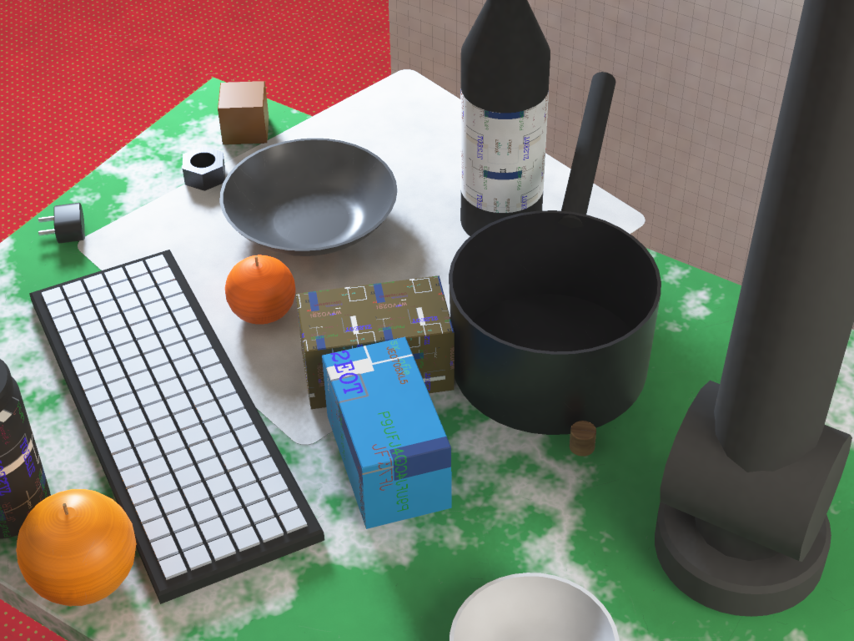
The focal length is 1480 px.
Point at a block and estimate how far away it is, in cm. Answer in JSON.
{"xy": [243, 113], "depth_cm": 144.7}
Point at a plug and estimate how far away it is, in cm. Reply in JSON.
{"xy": [66, 223], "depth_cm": 135.7}
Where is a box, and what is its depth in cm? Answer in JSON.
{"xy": [387, 432], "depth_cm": 110.2}
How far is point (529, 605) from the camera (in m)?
1.065
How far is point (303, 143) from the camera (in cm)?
141.7
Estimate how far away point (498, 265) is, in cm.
126.9
